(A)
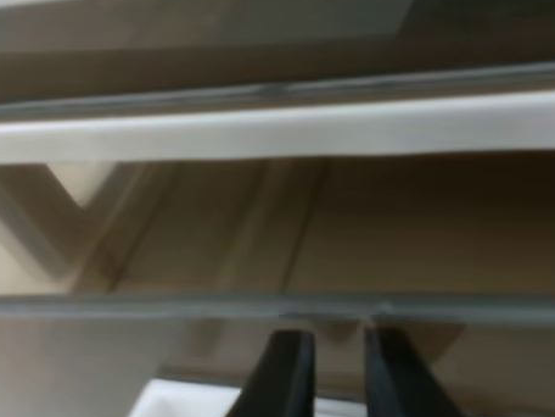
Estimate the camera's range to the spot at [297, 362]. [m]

approx. 0.102 m

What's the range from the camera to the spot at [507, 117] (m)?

approx. 0.111 m

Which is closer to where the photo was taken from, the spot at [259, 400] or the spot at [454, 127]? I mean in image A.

the spot at [259, 400]

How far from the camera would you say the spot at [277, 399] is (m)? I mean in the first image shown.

approx. 0.092 m

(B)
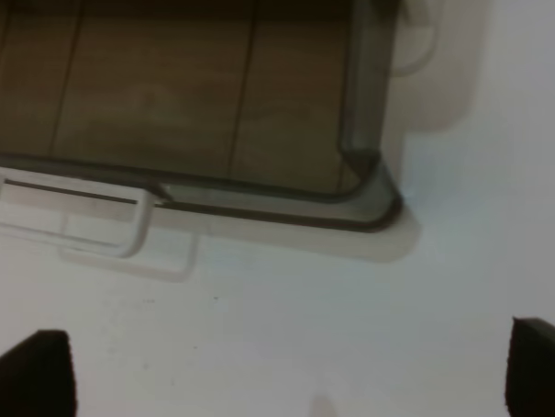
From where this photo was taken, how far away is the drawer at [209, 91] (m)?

approx. 0.346 m

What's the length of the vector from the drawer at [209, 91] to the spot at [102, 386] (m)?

approx. 0.190 m

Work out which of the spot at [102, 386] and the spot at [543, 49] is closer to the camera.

the spot at [543, 49]

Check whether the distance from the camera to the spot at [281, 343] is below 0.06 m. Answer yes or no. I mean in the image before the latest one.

no

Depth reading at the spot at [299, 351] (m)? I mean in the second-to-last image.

approx. 0.106 m

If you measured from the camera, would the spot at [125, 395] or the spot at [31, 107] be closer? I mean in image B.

the spot at [125, 395]

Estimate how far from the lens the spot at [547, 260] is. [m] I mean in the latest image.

approx. 0.265 m

